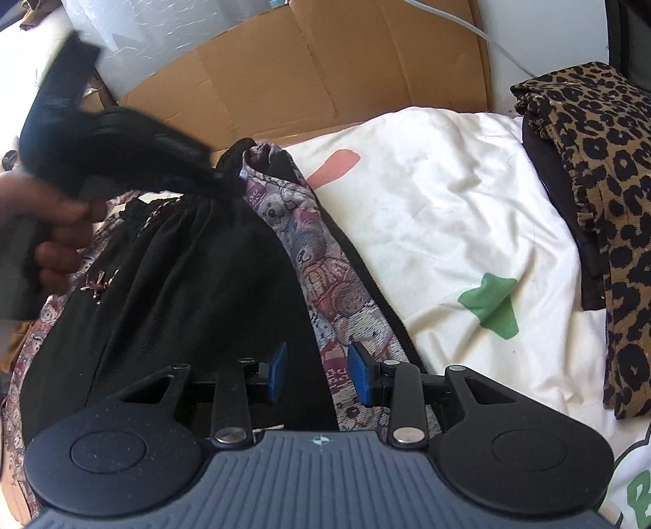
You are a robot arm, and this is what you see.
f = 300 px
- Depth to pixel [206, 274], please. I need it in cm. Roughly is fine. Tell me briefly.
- The estimated depth of pixel [206, 274] from the camera is 27 cm.
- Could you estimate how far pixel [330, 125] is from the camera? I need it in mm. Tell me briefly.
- Pixel [330, 125] lies at roughly 439 mm from the camera.
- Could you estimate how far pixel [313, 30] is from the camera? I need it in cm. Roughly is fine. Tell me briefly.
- Pixel [313, 30] sits 31 cm from the camera.
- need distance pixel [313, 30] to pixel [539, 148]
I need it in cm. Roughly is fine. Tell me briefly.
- Pixel [313, 30] and pixel [539, 148] sit about 32 cm from each other.
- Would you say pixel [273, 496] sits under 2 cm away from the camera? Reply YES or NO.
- NO.
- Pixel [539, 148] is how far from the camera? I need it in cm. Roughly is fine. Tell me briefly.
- In this image, the depth of pixel [539, 148] is roughly 21 cm.
